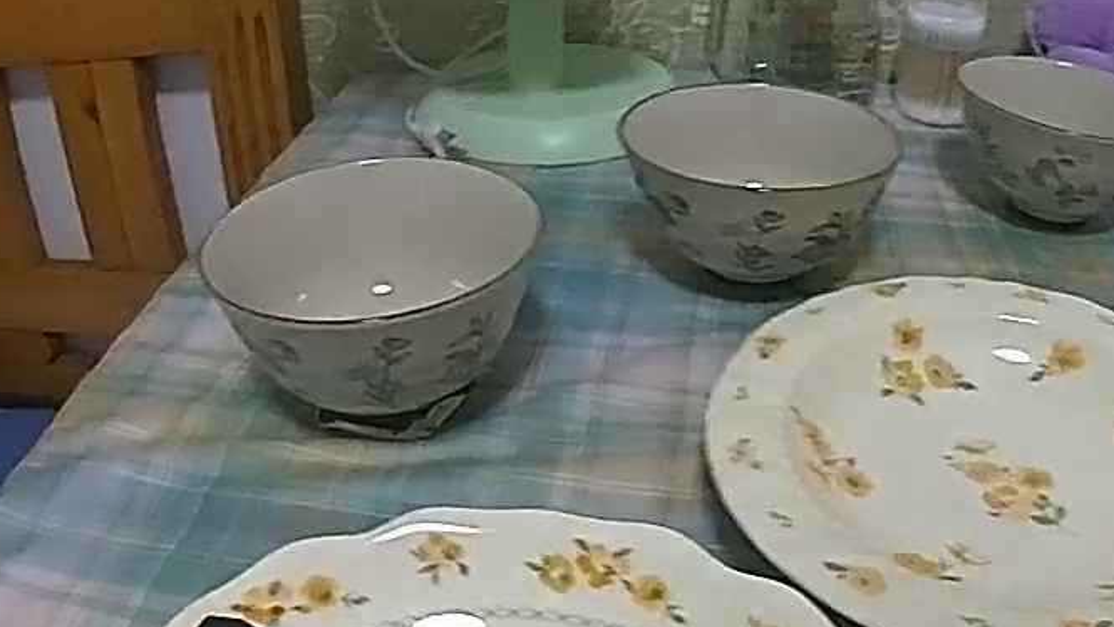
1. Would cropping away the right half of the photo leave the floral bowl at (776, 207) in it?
no
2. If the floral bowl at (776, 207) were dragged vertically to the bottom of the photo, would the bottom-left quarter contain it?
no
